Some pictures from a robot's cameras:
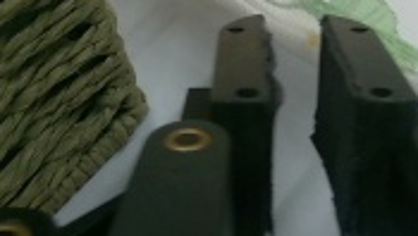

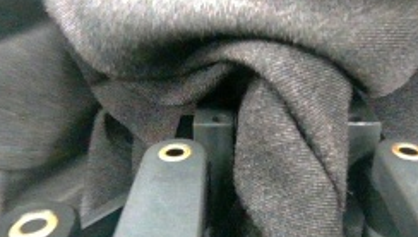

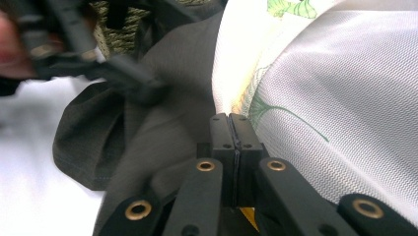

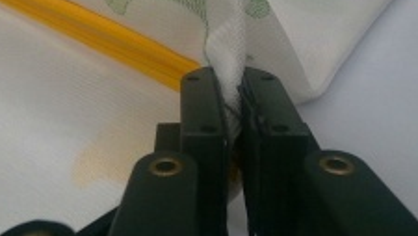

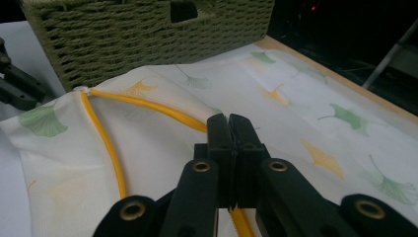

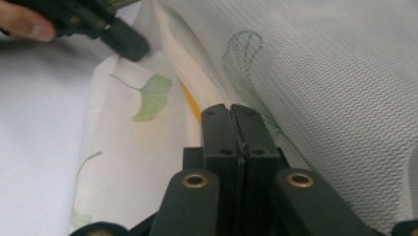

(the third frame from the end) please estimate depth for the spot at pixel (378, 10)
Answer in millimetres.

The depth is 175 mm.

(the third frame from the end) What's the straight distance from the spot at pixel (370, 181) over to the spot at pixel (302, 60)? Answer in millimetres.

Just about 100 mm.

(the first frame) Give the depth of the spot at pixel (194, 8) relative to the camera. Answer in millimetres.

Estimated at 153 mm.

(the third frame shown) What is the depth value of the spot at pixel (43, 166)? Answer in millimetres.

About 212 mm.

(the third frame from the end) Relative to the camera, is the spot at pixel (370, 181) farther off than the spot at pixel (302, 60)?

No.

